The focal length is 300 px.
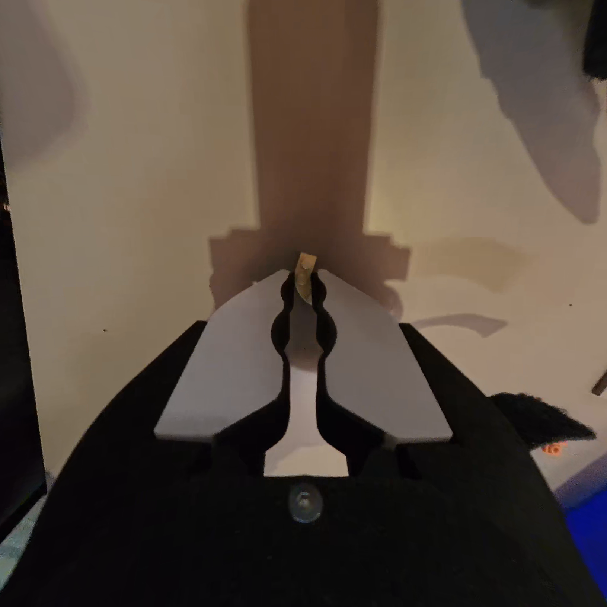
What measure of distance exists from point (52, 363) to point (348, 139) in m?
0.210

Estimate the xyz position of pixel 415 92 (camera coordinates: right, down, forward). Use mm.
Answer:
(43, -81, 112)

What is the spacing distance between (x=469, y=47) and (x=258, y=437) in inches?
5.76

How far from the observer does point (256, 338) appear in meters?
0.089

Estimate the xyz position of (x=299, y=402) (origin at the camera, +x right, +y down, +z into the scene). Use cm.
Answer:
(-0.2, 5.9, 18.2)

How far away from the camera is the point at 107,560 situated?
0.145 feet

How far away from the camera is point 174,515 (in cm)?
4.9

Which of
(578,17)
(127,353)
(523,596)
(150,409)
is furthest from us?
(127,353)

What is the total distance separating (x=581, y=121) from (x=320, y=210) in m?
0.104

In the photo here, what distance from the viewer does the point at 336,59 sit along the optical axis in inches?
4.34

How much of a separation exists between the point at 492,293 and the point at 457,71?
95 mm

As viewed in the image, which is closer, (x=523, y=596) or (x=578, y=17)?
(x=523, y=596)

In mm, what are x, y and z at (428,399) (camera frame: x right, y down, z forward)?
(30, 23, 73)

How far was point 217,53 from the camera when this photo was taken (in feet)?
0.369

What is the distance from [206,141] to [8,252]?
0.122m

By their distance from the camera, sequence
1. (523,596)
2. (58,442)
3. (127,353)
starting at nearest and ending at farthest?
(523,596), (127,353), (58,442)

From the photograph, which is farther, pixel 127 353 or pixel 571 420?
pixel 127 353

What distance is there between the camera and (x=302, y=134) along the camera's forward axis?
0.122m

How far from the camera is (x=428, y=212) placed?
0.131 m

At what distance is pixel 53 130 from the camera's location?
129 millimetres

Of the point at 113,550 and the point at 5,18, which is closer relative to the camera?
the point at 113,550

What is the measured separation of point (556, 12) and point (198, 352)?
16.2cm

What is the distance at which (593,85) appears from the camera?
0.107 meters
